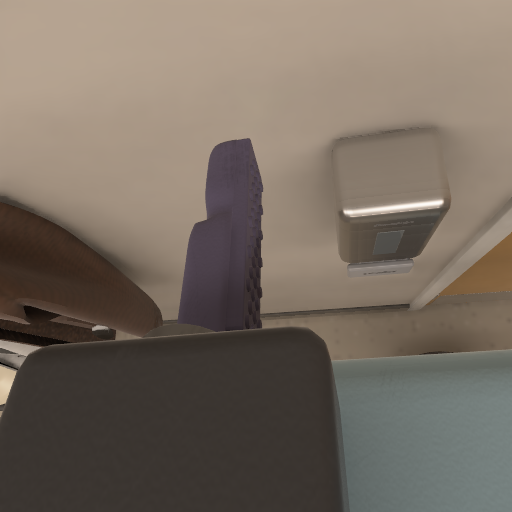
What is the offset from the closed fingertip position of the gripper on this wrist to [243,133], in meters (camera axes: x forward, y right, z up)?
(0.311, -0.013, 0.097)

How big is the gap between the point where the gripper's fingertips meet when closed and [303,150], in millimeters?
363

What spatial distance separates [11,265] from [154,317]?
387 millimetres

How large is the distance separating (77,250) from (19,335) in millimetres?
157

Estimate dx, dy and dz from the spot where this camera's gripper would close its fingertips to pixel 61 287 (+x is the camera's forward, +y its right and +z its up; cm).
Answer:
(50.6, -28.7, -7.3)

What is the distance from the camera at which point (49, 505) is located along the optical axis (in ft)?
0.110

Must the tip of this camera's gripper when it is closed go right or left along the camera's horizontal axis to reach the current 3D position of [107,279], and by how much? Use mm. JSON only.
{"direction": "left", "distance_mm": 267}

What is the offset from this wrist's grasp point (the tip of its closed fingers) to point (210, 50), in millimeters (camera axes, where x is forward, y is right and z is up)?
(201, -35, 128)

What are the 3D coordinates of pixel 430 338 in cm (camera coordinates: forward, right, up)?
(161.7, 66.7, -31.6)

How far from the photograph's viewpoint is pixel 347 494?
43 millimetres

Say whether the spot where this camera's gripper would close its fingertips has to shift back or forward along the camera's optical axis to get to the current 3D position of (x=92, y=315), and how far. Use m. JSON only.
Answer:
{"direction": "forward", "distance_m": 0.564}

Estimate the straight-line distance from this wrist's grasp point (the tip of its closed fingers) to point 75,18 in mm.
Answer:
247

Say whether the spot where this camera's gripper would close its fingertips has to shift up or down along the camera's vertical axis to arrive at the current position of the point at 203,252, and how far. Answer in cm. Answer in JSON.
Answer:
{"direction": "down", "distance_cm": 2.6}

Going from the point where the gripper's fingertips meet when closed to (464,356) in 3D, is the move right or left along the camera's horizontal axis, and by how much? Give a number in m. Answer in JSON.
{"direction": "right", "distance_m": 0.027}

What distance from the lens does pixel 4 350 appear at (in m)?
0.922

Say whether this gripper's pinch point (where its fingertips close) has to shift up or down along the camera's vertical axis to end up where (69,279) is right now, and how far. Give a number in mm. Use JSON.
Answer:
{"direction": "down", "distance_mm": 63}

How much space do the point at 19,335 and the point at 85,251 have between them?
0.533ft

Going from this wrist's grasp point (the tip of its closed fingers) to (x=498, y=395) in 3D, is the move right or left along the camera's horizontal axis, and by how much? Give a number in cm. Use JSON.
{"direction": "right", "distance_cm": 2.8}

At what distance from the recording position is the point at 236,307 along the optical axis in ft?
0.266

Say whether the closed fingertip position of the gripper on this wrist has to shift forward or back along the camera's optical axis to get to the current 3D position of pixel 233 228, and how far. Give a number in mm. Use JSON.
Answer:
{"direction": "back", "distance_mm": 23}
